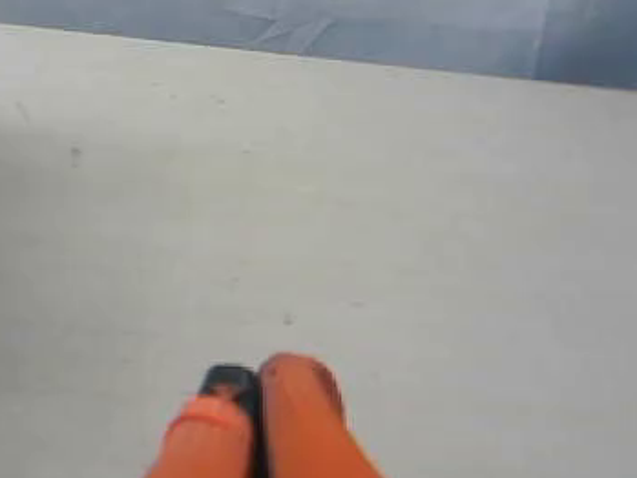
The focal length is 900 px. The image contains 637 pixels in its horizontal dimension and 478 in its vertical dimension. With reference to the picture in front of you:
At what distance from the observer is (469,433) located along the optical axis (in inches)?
15.20

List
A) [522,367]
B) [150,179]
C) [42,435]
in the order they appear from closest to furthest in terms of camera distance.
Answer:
[42,435] < [522,367] < [150,179]

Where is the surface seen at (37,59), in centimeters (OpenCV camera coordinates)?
(-19.9, -12.7, 62.3)

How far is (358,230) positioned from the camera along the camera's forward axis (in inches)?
19.65

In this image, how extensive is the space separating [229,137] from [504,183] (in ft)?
0.57

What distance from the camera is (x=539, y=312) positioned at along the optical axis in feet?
1.51

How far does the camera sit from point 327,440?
0.09 m

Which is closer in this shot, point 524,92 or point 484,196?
point 484,196

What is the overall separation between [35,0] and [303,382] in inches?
27.13

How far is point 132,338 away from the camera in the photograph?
15.78 inches

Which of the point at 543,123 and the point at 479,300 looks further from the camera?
the point at 543,123

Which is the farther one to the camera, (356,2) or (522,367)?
(356,2)

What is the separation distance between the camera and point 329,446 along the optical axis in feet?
0.30

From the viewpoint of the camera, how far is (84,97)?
0.58 meters

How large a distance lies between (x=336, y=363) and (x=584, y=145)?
0.990ft

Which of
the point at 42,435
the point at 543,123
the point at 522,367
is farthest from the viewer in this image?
the point at 543,123

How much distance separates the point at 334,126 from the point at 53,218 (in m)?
0.21

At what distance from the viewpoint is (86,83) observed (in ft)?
1.97

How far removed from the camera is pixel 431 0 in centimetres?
71.5

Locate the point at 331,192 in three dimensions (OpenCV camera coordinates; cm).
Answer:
(0.7, -2.7, 52.9)

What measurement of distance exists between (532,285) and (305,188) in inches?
5.45

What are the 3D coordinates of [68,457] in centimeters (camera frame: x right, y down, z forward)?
(-9.5, 8.3, 34.3)

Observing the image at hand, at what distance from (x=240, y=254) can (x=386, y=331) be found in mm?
87
